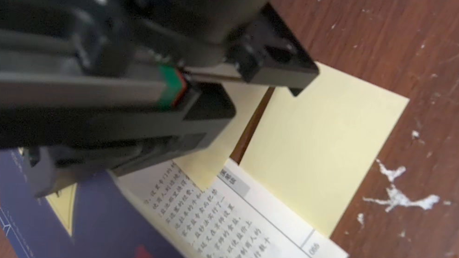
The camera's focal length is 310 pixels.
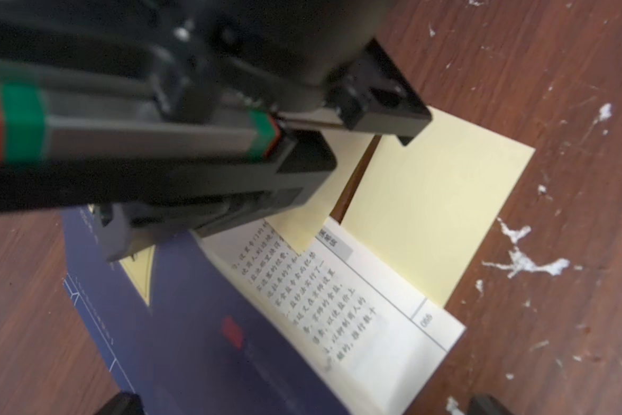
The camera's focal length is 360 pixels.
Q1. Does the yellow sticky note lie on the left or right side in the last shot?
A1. right

